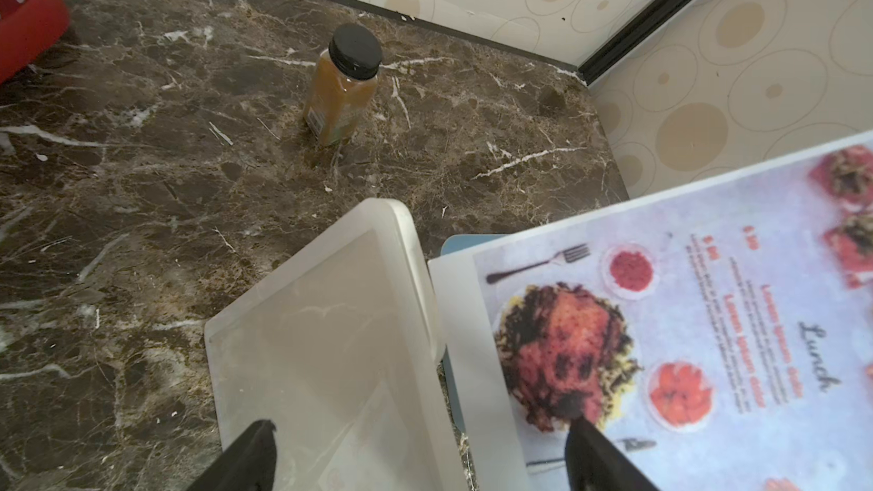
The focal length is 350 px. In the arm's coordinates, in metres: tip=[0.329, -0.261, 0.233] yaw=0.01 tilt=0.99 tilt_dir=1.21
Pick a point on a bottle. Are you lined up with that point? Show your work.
Bottle: at (344, 83)
Where the gripper would land, going straight down: (280, 420)
Gap right in the image ~ 0.000 m
Gap up in the image ~ 0.239 m
Image right, in the arm's axes = (cos(yaw), sin(yaw)) = (cos(0.01), sin(0.01)) = (1.000, 0.010)
Image up, in the arm's axes = (-sin(yaw), cos(yaw)) = (-0.010, 1.000)
Move = gap right * image right + gap up * image up = 0.000 * (1.000, 0.010) + 0.239 * (-0.010, 1.000) = (-0.002, 0.239) m
Target = tip + move = (0.329, -0.261) + (-0.002, 0.239) = (0.327, -0.022) m
Length of the move = sqrt((-0.002)**2 + 0.239**2) = 0.239 m
Lined up (within 0.02 m)? 0.239 >= 0.02, so no
